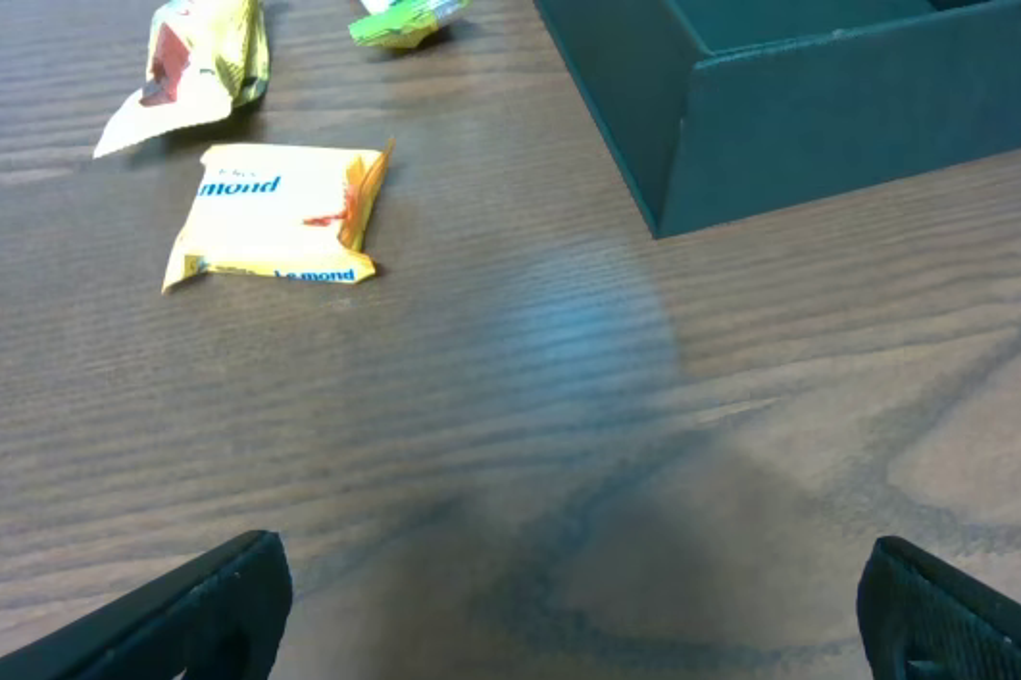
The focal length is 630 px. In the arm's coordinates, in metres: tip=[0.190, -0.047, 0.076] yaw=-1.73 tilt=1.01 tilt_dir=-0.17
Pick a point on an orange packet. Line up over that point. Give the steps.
Orange packet: at (273, 218)
Where the gripper would land: (561, 639)
Offset right in the picture ≈ -0.101 m
Offset up in the picture ≈ 0.130 m
Picture right, in the arm's axes = (cos(yaw), sin(yaw)) = (cos(-1.73), sin(-1.73)) = (-0.159, -0.987)
Picture up, in the arm's axes = (-sin(yaw), cos(yaw)) = (0.987, -0.159)
Move = offset right × picture right + offset up × picture up = -0.101 × (-0.159, -0.987) + 0.130 × (0.987, -0.159) = (0.144, 0.079) m
Goal = tip + move = (0.190, -0.047) + (0.144, 0.079) = (0.334, 0.032) m
Distance to move = √(0.144² + 0.079²) = 0.164 m
Lined up to begin with (within 0.02 m)? 0.164 ≥ 0.02, so no
